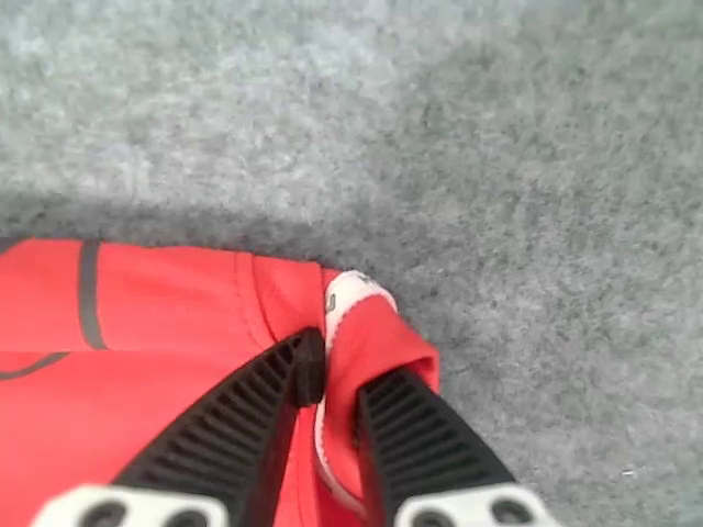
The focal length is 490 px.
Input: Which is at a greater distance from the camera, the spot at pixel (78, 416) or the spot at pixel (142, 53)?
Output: The spot at pixel (78, 416) is deeper.
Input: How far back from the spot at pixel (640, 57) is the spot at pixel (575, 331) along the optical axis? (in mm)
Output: Around 26 mm, I think.
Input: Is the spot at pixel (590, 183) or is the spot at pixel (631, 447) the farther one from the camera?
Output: The spot at pixel (631, 447), I'd say.
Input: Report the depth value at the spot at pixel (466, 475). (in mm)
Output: Depth: 83 mm.
